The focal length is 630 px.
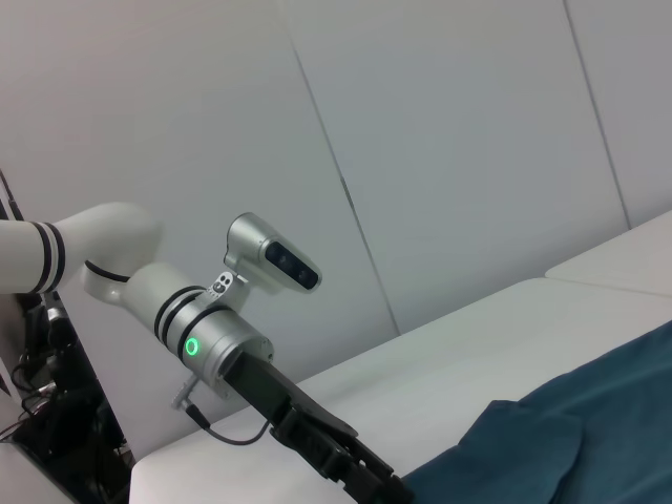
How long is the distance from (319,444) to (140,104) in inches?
22.07

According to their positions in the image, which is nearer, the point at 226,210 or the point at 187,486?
the point at 187,486

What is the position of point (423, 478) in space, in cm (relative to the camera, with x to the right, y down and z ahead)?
(6.3, 17.4, 49.7)

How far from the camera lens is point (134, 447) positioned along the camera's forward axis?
0.868 metres

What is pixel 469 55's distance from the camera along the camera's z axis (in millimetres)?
916

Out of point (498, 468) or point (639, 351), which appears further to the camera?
point (639, 351)

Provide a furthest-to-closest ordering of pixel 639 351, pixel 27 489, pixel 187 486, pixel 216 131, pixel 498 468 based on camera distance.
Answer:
1. pixel 27 489
2. pixel 216 131
3. pixel 187 486
4. pixel 639 351
5. pixel 498 468

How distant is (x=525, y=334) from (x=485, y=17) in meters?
0.466

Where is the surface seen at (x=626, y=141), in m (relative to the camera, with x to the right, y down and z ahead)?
(0.429, -0.172, 0.971)

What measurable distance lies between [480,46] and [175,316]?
614mm

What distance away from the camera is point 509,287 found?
91.7 cm

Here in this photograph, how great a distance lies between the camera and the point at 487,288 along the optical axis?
3.182 feet

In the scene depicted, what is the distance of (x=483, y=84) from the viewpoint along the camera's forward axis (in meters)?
0.926

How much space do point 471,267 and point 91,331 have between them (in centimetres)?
54.5

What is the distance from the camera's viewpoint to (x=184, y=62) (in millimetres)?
844

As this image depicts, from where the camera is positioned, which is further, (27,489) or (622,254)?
(27,489)

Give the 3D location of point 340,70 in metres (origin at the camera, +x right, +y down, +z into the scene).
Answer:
(-0.002, -0.257, 0.890)

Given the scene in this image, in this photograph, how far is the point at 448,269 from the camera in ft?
3.136

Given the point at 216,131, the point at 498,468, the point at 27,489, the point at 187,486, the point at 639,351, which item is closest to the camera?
the point at 498,468

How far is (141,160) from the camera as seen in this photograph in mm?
844

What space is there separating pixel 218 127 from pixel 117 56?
15.2 centimetres

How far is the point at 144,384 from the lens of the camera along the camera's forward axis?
0.867 m

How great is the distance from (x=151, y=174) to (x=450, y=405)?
493 mm
